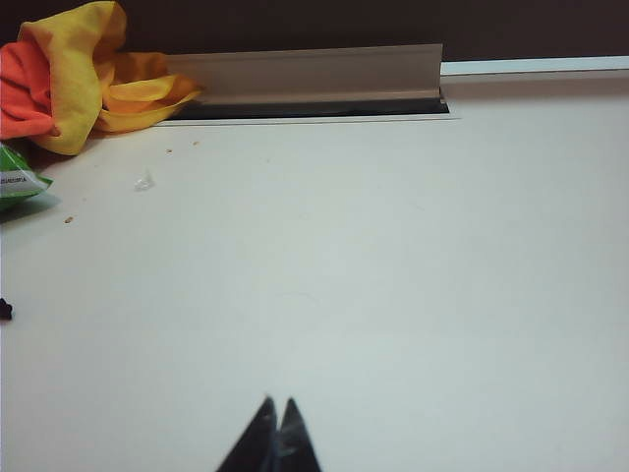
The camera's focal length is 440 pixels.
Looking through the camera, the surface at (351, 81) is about 60.4 cm away.
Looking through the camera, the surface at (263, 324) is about 27.6 cm away.
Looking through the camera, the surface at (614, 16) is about 56.3 cm away.
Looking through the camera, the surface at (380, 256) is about 32.2 cm away.
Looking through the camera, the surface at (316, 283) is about 30.3 cm away.
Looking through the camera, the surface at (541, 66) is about 62.2 cm away.
